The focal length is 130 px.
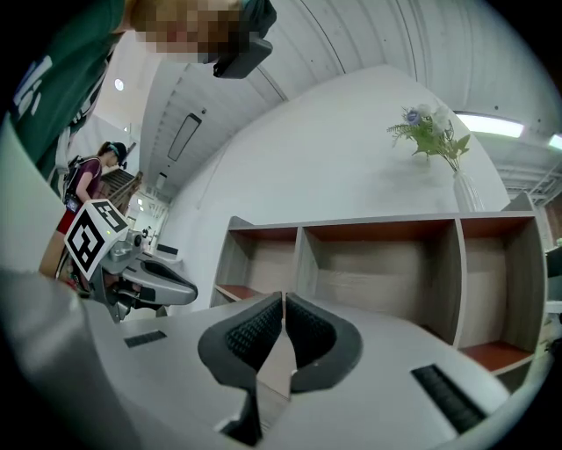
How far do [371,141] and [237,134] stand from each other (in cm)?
202.0

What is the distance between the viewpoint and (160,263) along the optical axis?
166 millimetres

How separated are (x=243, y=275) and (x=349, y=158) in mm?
679

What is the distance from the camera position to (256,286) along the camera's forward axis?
507mm

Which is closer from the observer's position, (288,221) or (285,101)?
(288,221)

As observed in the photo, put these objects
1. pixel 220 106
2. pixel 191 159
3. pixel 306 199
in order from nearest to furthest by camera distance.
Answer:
pixel 306 199, pixel 220 106, pixel 191 159

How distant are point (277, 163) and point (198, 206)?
1176 mm

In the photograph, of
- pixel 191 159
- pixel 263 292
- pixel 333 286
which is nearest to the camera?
pixel 333 286

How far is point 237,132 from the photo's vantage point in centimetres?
185.2

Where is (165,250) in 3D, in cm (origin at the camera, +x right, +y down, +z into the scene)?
(-148.1, 34.5, 136.3)

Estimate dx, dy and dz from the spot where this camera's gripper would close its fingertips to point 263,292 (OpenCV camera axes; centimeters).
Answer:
(-6.1, 21.2, 37.2)

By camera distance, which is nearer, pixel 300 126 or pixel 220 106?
pixel 300 126

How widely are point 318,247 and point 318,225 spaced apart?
9.8 cm

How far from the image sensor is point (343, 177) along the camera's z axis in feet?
1.546

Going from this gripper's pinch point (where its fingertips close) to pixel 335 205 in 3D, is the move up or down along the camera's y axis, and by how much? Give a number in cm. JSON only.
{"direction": "up", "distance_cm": 12.0}

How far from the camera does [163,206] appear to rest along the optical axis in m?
3.741

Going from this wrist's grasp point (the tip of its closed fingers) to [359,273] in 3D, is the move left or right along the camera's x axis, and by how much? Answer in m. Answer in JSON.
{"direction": "right", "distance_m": 0.215}

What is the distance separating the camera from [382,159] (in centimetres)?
39.8

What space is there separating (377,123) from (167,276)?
89.6 centimetres

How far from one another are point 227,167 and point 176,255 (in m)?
1.275

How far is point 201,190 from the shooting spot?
5.422 ft

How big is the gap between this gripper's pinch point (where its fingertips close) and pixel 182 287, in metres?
0.144

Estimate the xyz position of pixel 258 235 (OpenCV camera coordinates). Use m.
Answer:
(-0.087, 0.043, 0.499)

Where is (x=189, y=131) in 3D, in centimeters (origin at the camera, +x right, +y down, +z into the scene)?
(-131.7, -132.2, 144.1)

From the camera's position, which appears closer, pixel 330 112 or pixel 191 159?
pixel 330 112

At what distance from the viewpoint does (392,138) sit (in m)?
0.392

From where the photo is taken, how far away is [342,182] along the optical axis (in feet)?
1.542
